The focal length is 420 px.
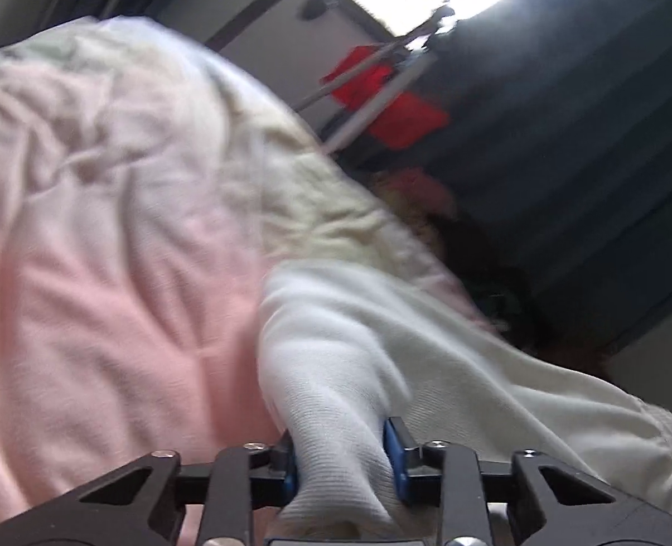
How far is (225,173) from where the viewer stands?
34.3 cm

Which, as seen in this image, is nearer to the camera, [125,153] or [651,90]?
[125,153]

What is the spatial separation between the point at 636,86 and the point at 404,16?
102.1 centimetres

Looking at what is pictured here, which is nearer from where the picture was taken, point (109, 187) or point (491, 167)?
point (109, 187)

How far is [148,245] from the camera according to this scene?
223mm

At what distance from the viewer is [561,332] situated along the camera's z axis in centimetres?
172.2

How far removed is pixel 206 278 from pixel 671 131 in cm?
198.7

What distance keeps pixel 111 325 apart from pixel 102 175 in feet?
0.338

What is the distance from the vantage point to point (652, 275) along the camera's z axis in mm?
1563

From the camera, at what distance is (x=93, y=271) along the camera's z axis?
18.3 centimetres

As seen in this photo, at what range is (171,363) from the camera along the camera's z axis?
0.191m

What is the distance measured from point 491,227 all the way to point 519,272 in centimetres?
24.8

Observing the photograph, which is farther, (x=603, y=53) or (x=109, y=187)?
(x=603, y=53)

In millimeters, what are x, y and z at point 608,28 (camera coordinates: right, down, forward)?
(1092, -1055, 1211)

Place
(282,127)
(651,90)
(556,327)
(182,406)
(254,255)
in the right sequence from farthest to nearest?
(556,327) → (651,90) → (282,127) → (254,255) → (182,406)

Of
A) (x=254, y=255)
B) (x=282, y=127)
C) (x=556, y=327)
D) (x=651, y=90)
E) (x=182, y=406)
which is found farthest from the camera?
(x=556, y=327)

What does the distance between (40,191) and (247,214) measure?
0.608 ft

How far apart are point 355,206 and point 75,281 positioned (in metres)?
0.417

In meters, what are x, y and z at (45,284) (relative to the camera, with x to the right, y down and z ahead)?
(-0.133, 0.001, 0.156)

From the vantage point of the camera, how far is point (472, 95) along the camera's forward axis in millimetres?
1464

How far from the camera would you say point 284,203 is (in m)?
0.413

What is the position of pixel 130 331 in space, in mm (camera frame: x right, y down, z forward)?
(-99, 26, 181)

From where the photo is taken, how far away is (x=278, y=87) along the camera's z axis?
1.565m
